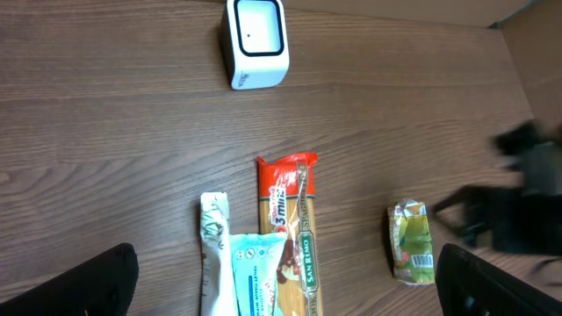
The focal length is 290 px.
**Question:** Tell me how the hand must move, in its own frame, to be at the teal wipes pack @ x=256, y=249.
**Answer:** left: 3.3 cm, down: 20.1 cm and forward: 21.4 cm

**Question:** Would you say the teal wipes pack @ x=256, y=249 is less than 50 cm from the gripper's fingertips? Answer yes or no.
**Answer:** yes

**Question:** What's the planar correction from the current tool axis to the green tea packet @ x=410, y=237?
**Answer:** right: 20.3 cm and down: 23.7 cm

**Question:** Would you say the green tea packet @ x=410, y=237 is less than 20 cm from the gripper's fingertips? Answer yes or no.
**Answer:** no

